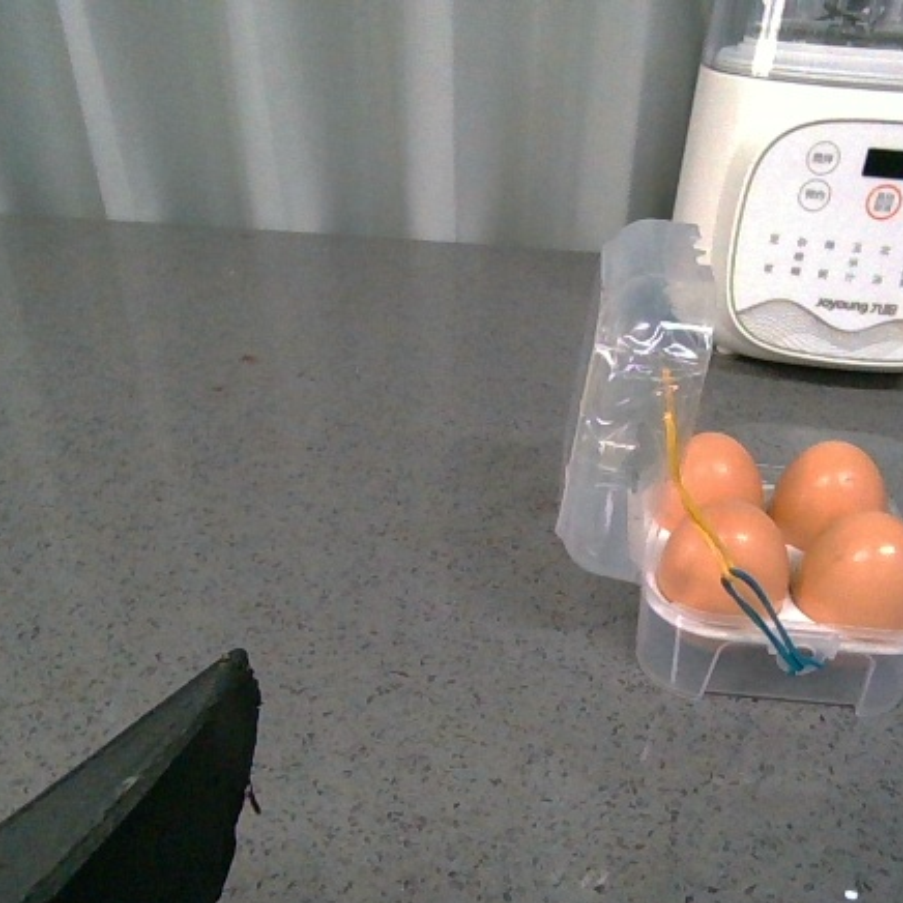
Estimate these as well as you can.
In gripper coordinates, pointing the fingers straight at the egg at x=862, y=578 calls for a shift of 10.2 cm right and 8.3 cm down.
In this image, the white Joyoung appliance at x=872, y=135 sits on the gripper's right.
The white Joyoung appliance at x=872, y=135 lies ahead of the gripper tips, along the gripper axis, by 40.6 cm.
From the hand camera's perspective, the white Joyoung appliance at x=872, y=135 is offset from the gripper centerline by 2.3 cm up.
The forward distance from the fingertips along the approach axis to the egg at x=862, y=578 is 14.2 cm.
